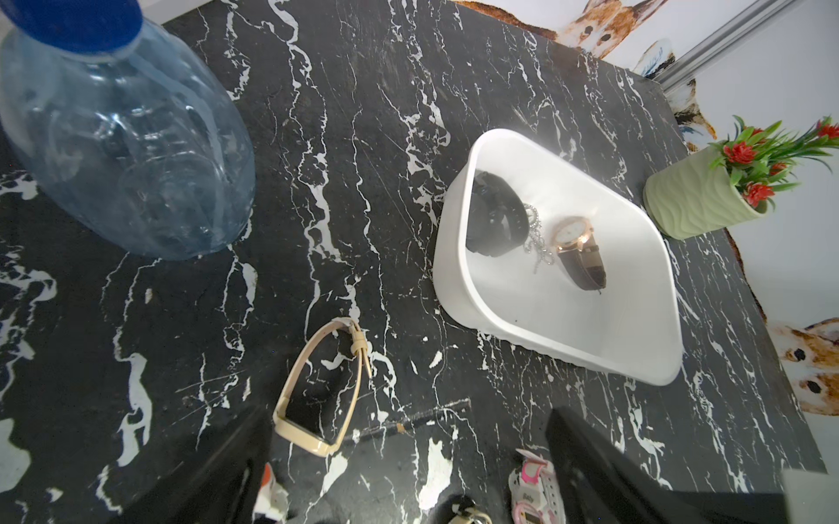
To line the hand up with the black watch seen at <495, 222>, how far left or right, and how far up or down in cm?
6.8 cm right, then 0.4 cm up

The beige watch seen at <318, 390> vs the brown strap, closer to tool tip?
The beige watch

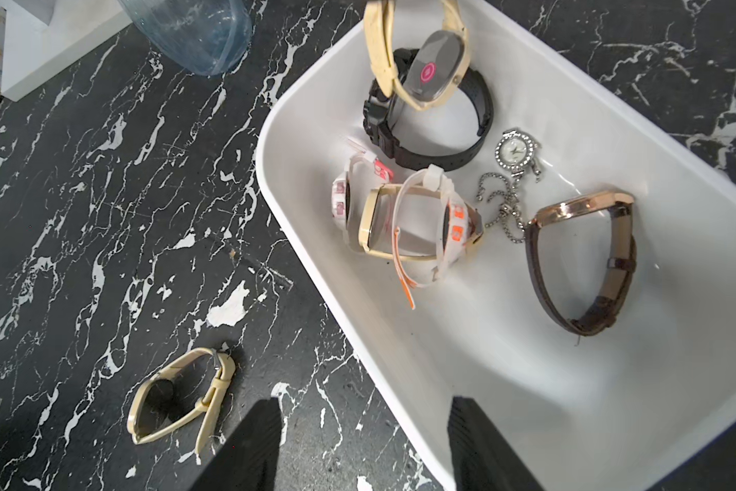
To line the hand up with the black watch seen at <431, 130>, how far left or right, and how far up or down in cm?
4.5 cm right, then 2.7 cm up

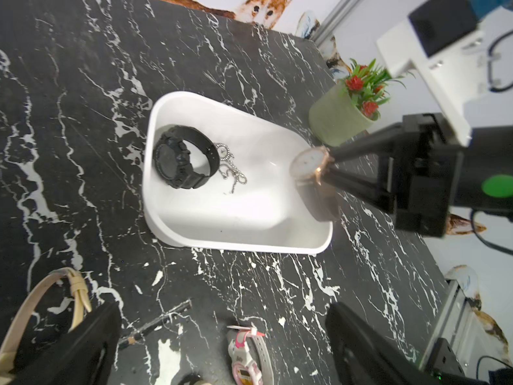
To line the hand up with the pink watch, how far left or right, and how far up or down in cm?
2.0 cm right, then 14.7 cm down

